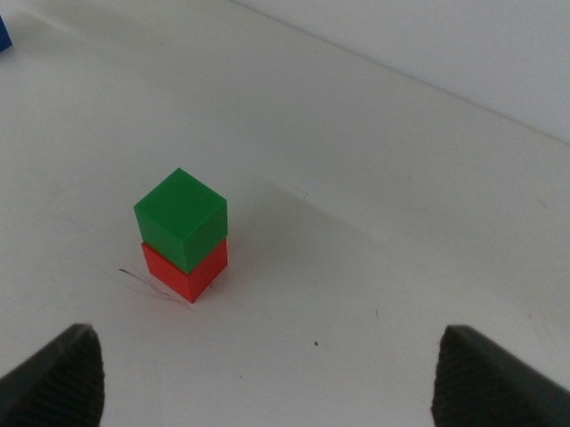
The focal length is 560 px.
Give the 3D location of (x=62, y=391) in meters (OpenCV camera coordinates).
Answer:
(-0.037, 0.030, 0.091)

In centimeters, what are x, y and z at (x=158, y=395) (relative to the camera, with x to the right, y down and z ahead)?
(-10.0, 14.5, 44.0)

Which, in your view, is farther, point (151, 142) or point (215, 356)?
point (151, 142)

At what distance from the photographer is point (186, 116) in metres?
0.592

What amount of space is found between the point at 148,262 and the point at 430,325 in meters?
0.248

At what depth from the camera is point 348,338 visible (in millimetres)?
478

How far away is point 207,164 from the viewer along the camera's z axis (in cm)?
56.0

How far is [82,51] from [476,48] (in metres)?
0.435

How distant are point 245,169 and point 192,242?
170mm

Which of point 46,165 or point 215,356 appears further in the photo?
point 46,165

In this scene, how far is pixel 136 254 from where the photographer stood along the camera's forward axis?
0.506m

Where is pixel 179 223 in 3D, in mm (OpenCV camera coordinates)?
(-76, 8, 401)

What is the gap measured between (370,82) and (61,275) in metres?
0.395

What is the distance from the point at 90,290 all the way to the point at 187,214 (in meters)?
0.145

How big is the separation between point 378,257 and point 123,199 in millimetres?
249

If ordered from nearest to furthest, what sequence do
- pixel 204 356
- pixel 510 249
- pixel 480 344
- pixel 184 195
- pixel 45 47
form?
pixel 480 344, pixel 184 195, pixel 204 356, pixel 510 249, pixel 45 47

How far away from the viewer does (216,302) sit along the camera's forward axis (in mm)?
487

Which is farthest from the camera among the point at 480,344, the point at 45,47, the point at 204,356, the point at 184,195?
the point at 45,47

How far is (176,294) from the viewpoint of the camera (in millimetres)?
490

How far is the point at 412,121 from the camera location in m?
0.625

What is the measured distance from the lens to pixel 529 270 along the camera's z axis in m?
0.529

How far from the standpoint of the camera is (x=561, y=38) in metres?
0.549

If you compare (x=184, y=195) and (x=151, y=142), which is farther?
(x=151, y=142)
